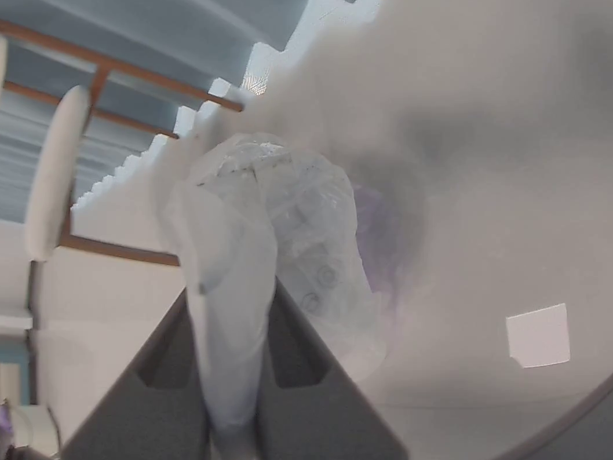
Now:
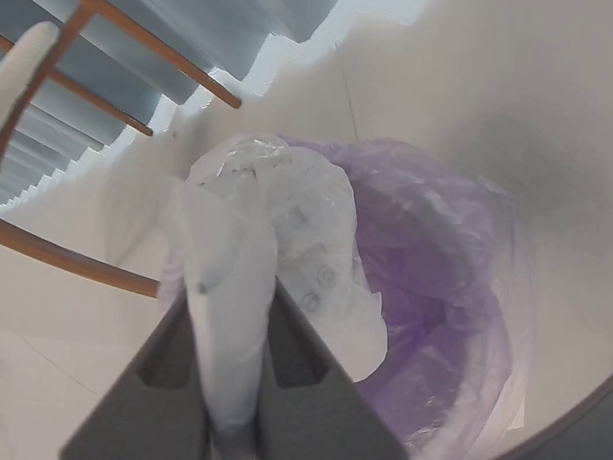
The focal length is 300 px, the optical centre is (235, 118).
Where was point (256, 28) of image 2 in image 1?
[243, 42]
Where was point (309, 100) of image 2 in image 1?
[292, 101]
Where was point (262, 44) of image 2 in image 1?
[249, 56]
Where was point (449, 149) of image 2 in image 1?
[392, 137]
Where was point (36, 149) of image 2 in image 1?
[87, 164]
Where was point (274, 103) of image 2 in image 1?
[269, 103]
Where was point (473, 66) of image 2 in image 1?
[412, 63]
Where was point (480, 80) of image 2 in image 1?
[417, 76]
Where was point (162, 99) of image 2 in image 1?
[181, 109]
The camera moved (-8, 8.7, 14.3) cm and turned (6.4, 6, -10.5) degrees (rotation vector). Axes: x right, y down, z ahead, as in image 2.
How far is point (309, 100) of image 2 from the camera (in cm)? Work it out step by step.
Same point in image 1: (292, 101)
Lens distortion: small
With the camera's turn undone = (292, 101) rotated by (-6.4, -6, 10.5) degrees = (259, 142)
Parallax in x = 259 - 309 = -50 px
Pixels from centre = 259 - 235 = 24 px
Depth = (focal length · move right - pixels from centre · move ahead) / parallax = (300 · (-8) - 24 · 14.3) / (-50) = (-2400 - 343.2) / (-50) = -2743.2 / (-50) = 54.9 cm
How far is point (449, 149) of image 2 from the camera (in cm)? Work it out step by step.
Same point in image 1: (392, 137)
Lens distortion: too large to triangulate
Depth ≈ 33.9 cm
